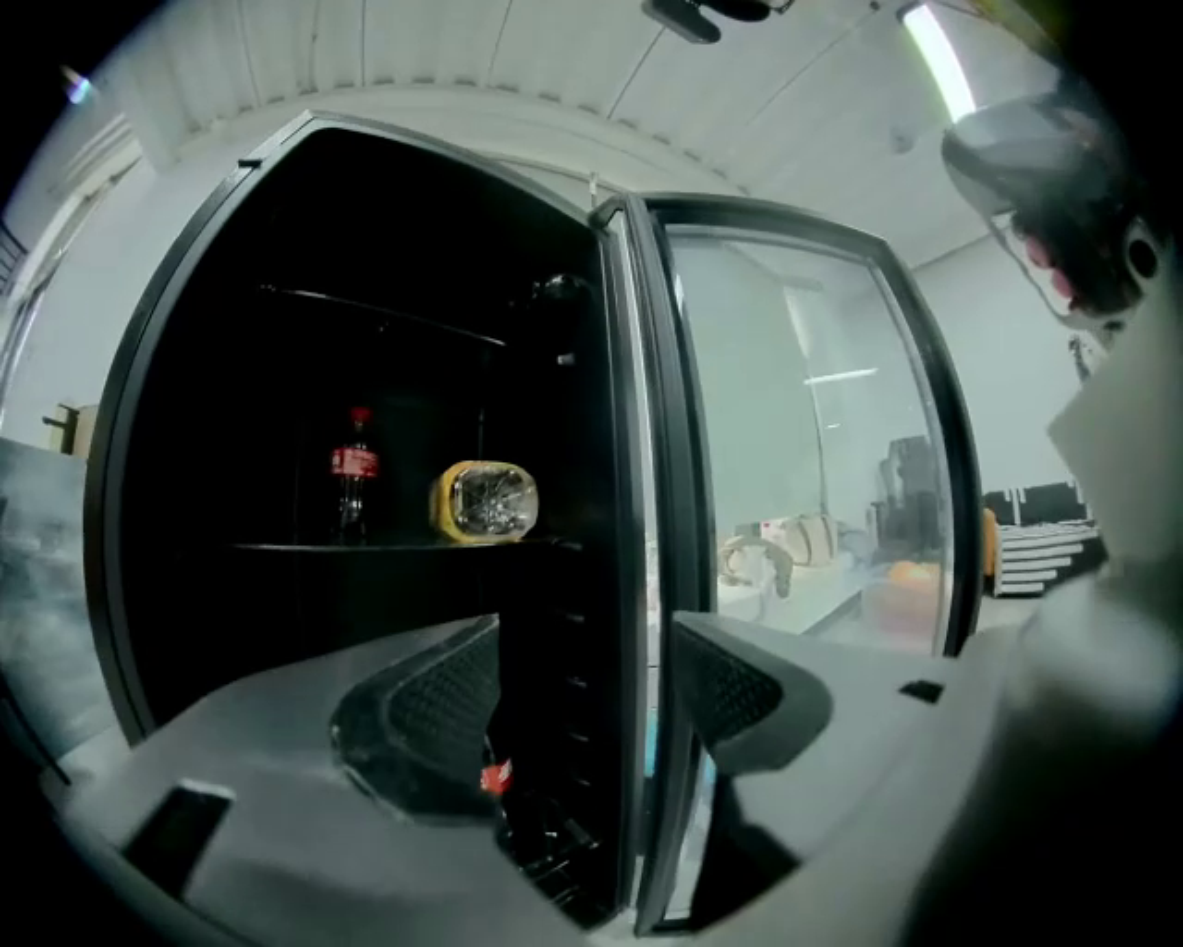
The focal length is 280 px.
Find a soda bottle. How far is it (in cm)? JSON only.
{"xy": [350, 476], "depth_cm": 27.1}
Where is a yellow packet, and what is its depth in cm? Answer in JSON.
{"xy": [487, 504], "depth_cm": 29.2}
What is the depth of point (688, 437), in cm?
20.8
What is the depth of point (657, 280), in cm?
23.3
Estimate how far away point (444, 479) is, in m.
0.27
